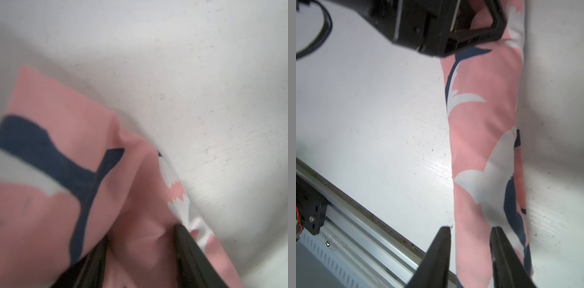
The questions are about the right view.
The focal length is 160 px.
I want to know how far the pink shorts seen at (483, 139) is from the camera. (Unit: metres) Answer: ~0.117 metres
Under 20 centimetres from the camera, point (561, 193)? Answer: yes
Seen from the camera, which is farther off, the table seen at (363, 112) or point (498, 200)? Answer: the table seen at (363, 112)
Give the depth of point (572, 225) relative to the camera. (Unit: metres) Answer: ~0.138 metres
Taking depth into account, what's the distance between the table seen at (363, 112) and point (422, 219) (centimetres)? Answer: ~17.5 centimetres
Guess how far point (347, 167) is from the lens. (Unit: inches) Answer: ~12.0 inches
